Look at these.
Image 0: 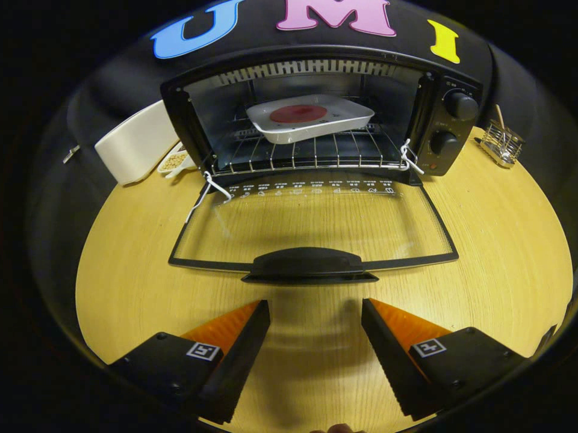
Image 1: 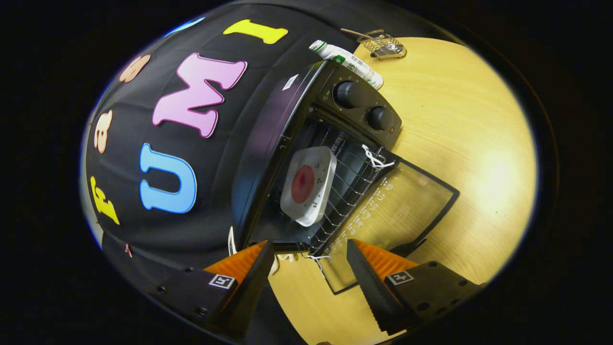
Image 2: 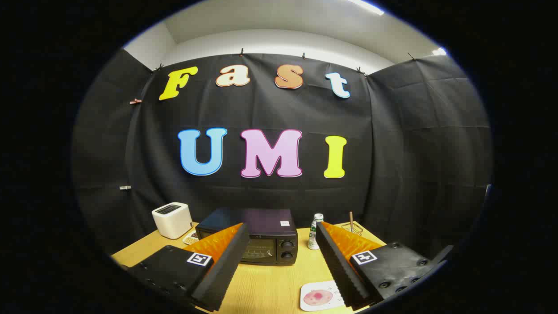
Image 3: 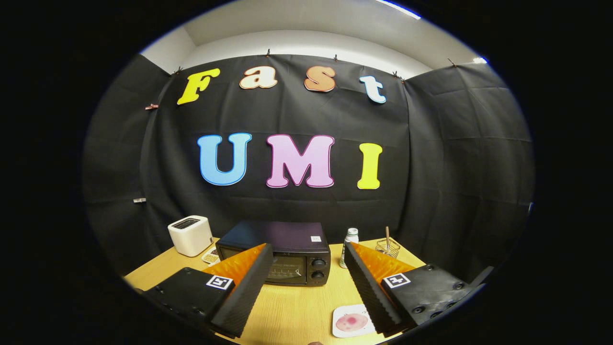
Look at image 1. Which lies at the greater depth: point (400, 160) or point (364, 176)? Point (364, 176)
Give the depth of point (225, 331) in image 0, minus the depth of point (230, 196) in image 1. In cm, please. -51.8 cm
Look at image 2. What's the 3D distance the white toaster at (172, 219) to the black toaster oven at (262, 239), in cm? 45.1 cm
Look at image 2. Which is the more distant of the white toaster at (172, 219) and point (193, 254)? The white toaster at (172, 219)
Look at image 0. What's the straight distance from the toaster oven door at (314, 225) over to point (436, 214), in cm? 15.4 cm
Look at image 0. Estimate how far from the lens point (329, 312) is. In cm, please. 15.3 cm
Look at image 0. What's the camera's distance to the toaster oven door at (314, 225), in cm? 21.4 cm
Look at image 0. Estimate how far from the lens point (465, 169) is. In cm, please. 23.7 cm
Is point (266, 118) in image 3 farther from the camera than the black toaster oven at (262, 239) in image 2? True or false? True
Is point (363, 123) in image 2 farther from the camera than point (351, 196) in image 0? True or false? True
